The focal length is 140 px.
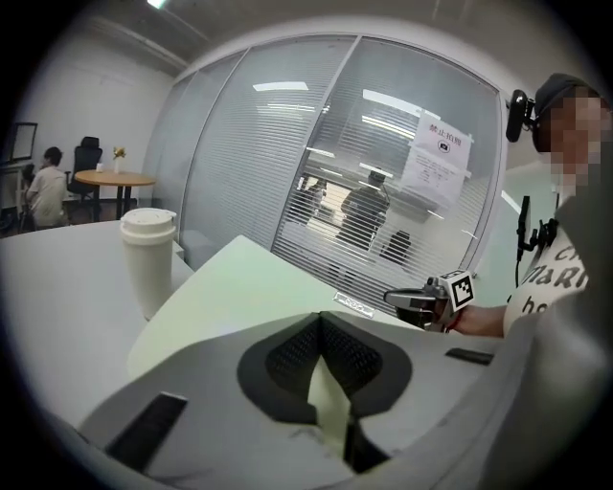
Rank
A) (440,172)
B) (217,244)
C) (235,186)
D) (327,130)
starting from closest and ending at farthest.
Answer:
(440,172) < (327,130) < (235,186) < (217,244)

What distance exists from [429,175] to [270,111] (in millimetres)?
1014

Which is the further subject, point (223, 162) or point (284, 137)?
point (223, 162)

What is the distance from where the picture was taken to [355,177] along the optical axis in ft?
2.26

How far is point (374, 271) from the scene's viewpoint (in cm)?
73.7

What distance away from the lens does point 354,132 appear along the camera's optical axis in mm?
643

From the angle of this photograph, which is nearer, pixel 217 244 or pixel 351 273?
pixel 351 273

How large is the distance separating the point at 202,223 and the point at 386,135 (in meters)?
1.42

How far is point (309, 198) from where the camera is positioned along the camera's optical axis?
777 millimetres

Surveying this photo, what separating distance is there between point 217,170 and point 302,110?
72.7cm

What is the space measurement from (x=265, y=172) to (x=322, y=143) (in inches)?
14.50

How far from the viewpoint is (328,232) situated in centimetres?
77.7

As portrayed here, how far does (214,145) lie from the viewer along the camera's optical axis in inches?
34.91

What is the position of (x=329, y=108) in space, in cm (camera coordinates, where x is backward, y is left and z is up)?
(-65.1, -8.4, 75.9)

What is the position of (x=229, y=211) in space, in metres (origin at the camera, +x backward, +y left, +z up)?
(-0.913, 0.591, 0.204)

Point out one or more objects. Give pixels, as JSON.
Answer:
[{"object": "cover", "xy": [148, 222]}]

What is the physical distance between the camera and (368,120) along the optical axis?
1.999ft

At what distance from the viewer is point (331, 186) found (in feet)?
2.41
